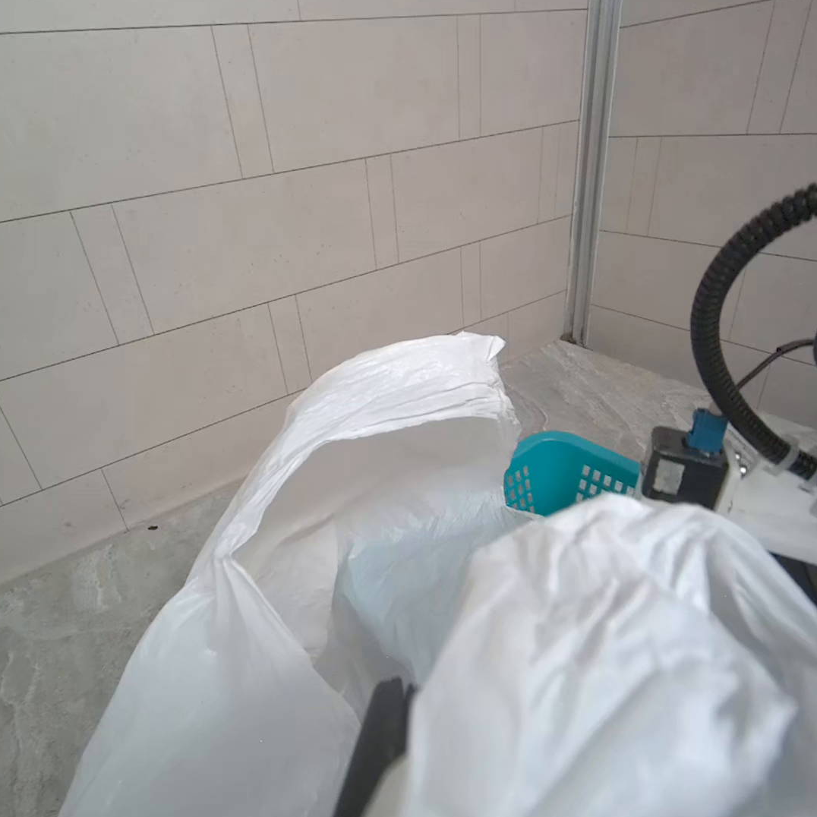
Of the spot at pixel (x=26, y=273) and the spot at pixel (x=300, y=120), the spot at pixel (x=26, y=273) is lower.
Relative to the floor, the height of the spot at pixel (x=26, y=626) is 0 millimeters.
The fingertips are 286 millimeters off the floor.
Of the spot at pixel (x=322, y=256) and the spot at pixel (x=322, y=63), the spot at pixel (x=322, y=256) is lower.
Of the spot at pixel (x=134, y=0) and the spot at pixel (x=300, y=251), the spot at pixel (x=134, y=0) is higher.
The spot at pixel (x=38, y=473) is 83 millimeters above the floor.
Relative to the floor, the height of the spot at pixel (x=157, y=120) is 376 millimeters.
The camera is 377 millimeters above the floor.
